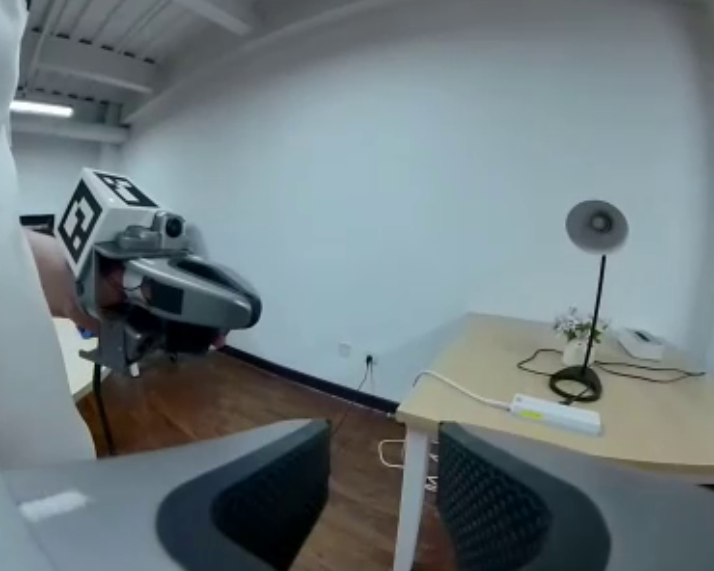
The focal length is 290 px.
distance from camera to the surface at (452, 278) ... 143.3 centimeters
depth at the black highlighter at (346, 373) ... not in the image
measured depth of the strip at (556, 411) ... 50.5 centimeters
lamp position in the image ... (597, 226)
